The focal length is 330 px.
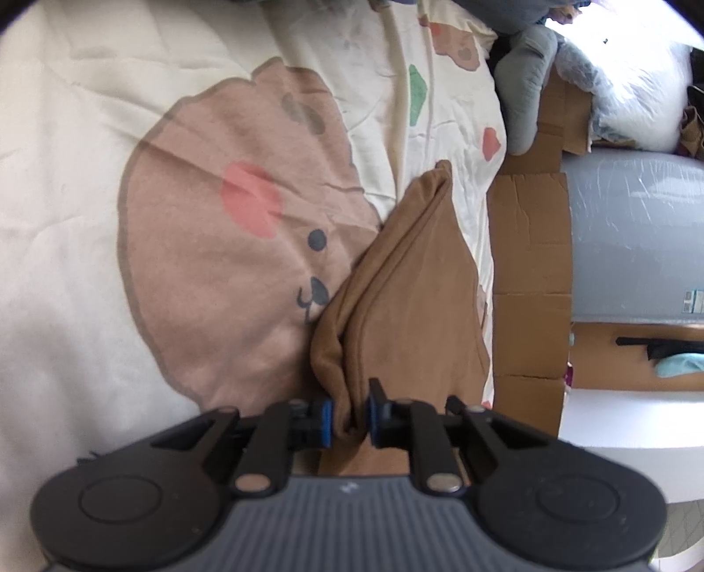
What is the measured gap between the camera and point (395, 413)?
0.344 ft

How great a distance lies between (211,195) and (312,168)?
66 mm

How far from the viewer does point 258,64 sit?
0.12m

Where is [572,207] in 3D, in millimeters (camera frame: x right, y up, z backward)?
(525, 240, -597)

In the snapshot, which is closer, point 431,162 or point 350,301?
point 350,301

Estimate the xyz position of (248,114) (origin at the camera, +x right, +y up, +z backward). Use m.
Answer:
(-0.042, 0.083, -0.113)

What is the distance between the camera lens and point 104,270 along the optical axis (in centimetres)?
7.0

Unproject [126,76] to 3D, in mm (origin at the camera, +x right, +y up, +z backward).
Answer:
(-71, 74, -64)

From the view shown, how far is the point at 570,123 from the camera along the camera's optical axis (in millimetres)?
513

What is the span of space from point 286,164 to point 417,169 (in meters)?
0.17

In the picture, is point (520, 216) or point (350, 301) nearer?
point (350, 301)

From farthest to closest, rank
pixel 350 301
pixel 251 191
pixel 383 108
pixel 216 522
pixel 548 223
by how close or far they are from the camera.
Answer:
pixel 548 223 → pixel 383 108 → pixel 350 301 → pixel 251 191 → pixel 216 522

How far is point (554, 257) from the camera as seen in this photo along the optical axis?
62.8 cm

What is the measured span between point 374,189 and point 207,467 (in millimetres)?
194

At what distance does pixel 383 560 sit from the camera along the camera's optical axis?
3.9 centimetres

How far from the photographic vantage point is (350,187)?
18.2 centimetres

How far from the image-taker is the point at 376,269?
186 millimetres

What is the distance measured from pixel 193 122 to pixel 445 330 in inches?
10.51

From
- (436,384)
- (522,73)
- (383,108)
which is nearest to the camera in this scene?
(383,108)

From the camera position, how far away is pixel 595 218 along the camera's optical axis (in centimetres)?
57.4

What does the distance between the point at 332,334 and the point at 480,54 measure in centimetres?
51.2

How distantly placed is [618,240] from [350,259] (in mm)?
754

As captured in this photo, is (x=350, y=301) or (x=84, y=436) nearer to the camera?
(x=84, y=436)
